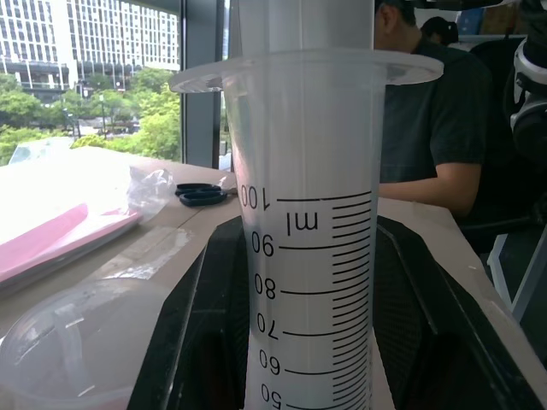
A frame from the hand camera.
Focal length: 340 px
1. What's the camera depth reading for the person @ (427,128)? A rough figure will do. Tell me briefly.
The person @ (427,128) appears at a camera distance of 77 cm.
